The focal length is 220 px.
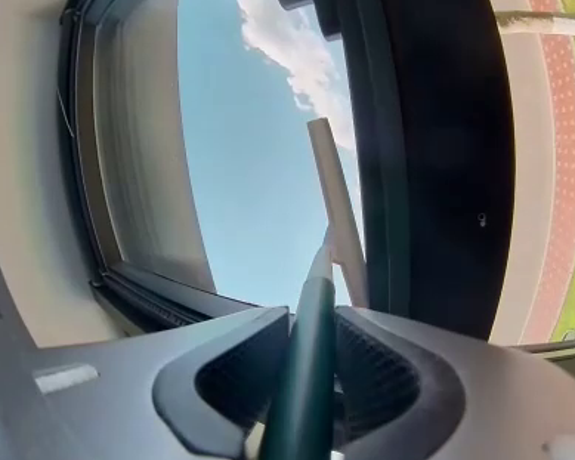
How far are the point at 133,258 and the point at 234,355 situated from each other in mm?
756

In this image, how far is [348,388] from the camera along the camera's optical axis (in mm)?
88

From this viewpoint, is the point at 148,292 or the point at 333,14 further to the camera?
the point at 148,292

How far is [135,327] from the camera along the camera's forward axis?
420 millimetres

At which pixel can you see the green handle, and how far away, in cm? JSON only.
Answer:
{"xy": [294, 398], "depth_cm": 7.7}

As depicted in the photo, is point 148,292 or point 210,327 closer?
point 210,327

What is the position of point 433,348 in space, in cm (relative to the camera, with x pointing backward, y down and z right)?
(-6.0, 4.0, 4.6)

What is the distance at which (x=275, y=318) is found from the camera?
94mm

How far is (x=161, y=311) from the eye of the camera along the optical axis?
38.9cm

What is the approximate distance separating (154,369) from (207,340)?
2.1 cm

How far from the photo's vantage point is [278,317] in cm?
9.5

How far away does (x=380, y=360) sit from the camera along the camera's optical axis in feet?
0.23

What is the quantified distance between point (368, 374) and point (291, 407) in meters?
0.03

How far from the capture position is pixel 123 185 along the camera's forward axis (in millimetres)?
621

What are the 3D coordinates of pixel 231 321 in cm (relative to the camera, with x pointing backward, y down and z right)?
(-8.7, 3.7, -2.3)

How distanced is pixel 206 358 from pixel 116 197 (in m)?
0.74

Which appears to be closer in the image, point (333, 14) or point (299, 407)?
point (299, 407)

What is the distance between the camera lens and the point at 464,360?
2.02 inches

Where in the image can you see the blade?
(337, 204)
